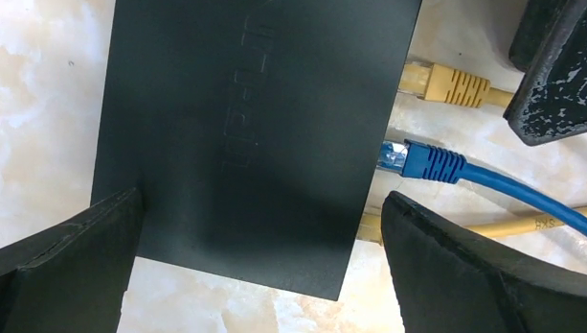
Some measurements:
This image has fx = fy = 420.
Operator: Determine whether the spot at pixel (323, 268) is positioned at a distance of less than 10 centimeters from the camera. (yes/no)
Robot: no
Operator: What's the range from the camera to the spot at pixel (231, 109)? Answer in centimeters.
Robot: roughly 14.1 centimeters
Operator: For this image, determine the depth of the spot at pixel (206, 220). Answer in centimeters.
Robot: roughly 15.1 centimeters
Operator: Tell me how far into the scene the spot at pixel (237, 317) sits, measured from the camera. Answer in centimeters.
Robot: roughly 19.1 centimeters
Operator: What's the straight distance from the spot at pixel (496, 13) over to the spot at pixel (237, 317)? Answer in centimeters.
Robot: roughly 16.5 centimeters
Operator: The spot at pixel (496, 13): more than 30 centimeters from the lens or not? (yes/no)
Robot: no
